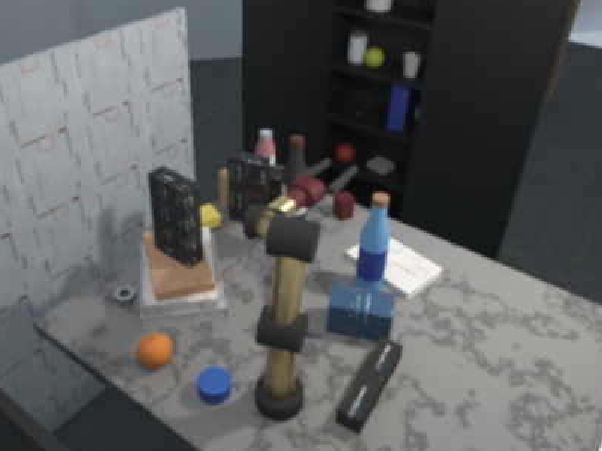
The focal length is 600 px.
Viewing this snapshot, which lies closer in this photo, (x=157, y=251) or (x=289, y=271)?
(x=289, y=271)

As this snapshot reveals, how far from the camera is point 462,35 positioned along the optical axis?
6.741 feet

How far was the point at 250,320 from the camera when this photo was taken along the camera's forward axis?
119.5 cm

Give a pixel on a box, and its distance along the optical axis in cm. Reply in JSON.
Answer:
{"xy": [360, 312], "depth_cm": 113.4}

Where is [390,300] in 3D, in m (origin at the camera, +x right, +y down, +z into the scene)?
(0.169, 0.143, 1.160)

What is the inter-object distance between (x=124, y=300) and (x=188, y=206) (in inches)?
9.93

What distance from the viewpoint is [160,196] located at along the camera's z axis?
1131 millimetres

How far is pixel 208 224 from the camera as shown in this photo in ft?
4.588

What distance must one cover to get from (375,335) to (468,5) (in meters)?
1.333

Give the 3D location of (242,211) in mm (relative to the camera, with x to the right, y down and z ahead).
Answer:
(-142, -35, 1427)

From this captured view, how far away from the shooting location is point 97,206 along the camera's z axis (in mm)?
1589

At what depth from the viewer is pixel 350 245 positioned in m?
1.402

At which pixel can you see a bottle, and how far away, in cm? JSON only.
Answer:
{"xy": [374, 247], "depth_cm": 119.2}

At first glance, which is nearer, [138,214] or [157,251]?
[157,251]

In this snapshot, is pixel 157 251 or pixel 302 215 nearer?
pixel 157 251

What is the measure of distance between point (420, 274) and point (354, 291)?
0.208 m

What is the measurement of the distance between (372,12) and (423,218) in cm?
87.2

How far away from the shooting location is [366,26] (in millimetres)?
2397

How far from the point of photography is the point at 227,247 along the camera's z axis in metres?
1.373
